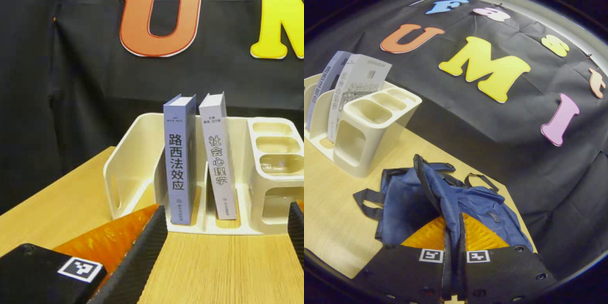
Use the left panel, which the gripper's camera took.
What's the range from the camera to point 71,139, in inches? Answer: 36.8in.
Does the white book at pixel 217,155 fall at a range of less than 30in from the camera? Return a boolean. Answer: True
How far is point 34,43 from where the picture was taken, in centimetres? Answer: 74.1cm.
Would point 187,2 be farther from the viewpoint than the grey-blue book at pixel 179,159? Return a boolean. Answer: True
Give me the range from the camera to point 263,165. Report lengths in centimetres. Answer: 39.0cm.
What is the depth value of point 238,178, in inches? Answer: 22.1in.
